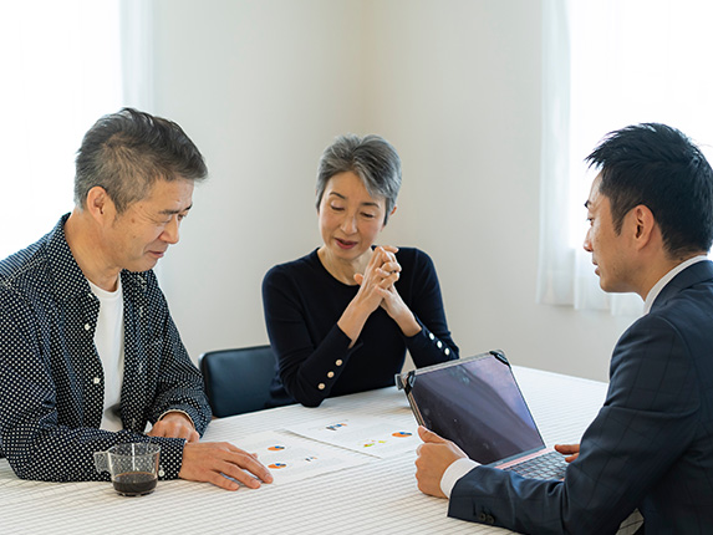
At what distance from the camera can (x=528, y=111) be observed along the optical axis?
3.52 metres

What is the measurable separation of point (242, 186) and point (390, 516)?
284 centimetres

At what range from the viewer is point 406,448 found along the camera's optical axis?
5.50 ft

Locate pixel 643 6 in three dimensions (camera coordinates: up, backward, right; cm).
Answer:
(100, -299, 110)

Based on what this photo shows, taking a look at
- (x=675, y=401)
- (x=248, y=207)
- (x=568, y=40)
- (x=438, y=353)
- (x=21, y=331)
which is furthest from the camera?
(x=248, y=207)

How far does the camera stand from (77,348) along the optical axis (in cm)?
170

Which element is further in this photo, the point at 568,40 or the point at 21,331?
the point at 568,40

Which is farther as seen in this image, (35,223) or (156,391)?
(35,223)

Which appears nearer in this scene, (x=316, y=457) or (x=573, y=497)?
(x=573, y=497)

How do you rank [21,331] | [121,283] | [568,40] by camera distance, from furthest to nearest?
[568,40], [121,283], [21,331]

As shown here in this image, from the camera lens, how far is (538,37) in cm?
345

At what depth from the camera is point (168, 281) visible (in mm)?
3698

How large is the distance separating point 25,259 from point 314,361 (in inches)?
30.5

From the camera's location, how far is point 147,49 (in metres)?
3.50

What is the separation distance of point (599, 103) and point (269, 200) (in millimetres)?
1721

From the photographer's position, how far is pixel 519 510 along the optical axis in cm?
124

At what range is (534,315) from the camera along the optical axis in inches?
140

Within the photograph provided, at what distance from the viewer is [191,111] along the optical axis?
374cm

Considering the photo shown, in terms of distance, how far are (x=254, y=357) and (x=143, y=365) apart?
0.69m

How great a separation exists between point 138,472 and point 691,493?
0.92 m

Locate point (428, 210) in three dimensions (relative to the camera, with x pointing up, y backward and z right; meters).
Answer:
(0.30, -4.09, 0.38)

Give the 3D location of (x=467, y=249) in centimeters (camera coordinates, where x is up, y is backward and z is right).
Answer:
(9, -388, 55)

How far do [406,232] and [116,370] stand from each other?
2.62 metres
